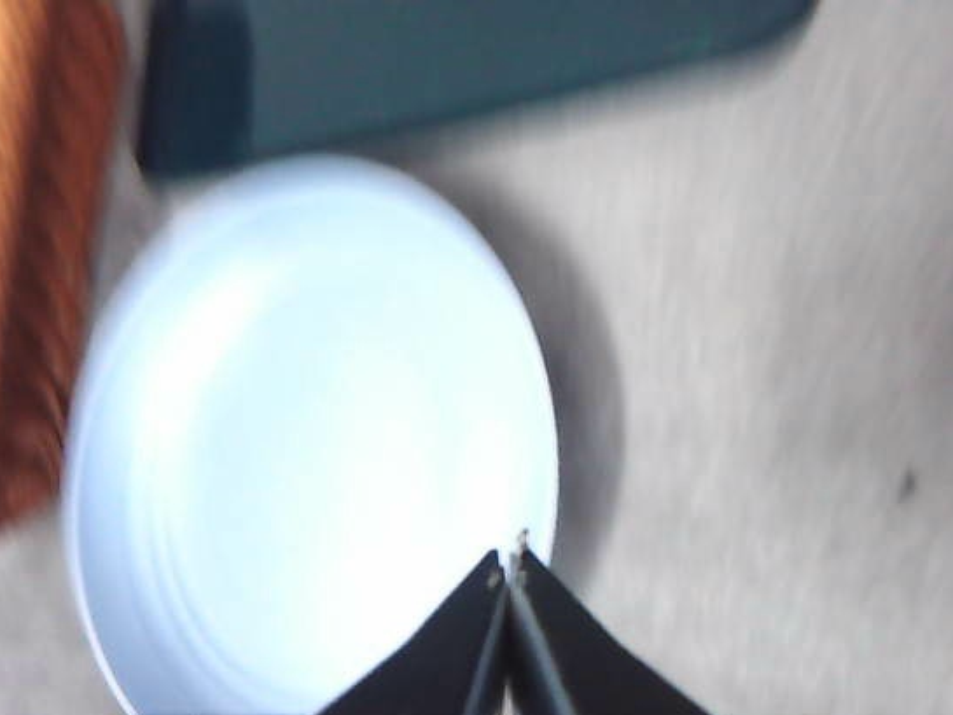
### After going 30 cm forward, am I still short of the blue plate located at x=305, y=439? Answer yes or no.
no

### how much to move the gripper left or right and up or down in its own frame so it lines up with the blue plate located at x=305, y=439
left: 7.1 cm / down: 3.4 cm

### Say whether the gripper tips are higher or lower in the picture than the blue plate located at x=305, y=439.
lower

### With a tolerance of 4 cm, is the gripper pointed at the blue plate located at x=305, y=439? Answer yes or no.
no

